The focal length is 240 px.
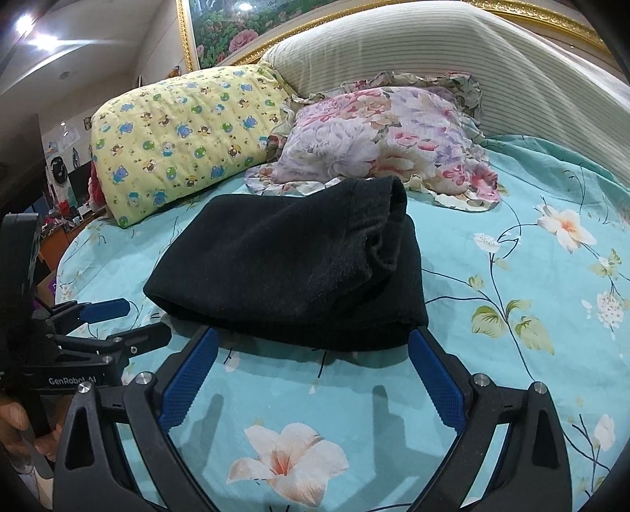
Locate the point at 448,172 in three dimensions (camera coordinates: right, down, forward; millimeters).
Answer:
(206, -133, 310)

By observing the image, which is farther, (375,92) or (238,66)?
(238,66)

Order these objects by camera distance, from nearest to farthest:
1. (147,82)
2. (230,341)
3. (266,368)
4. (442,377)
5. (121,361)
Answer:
(442,377) < (121,361) < (266,368) < (230,341) < (147,82)

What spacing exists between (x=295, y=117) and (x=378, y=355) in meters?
0.55

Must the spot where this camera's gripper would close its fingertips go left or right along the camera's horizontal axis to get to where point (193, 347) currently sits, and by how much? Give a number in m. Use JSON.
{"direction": "left", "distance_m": 0.053}

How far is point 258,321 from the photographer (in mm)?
164

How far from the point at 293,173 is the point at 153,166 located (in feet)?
0.95

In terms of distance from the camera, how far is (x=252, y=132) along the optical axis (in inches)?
19.09

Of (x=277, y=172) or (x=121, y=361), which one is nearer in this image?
(x=121, y=361)

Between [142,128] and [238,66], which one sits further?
[238,66]

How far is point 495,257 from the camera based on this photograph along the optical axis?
203 millimetres

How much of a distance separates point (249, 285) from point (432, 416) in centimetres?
15.4

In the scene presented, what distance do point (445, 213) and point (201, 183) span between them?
1.534ft

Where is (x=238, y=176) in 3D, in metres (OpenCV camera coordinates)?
(-0.171, -0.193, 0.519)

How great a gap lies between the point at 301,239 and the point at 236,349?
105 mm

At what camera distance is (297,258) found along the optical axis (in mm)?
172

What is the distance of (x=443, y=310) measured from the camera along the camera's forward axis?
0.17 metres

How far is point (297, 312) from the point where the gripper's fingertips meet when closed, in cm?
2.3

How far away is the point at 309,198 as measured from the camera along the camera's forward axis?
0.19 meters

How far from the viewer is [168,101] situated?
0.40 meters

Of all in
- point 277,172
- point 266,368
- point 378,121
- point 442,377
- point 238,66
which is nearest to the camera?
point 442,377

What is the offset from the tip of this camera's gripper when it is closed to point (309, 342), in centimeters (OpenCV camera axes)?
(-0.4, 2.4, 4.4)

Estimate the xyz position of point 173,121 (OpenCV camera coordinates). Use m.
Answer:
(-0.305, -0.305, 0.404)

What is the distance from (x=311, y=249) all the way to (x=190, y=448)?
170 mm

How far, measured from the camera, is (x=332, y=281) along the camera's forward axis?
13.5 centimetres

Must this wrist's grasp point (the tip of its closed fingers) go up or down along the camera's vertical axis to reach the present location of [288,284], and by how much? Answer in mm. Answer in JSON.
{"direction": "up", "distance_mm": 20}

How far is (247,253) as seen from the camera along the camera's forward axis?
0.19 metres
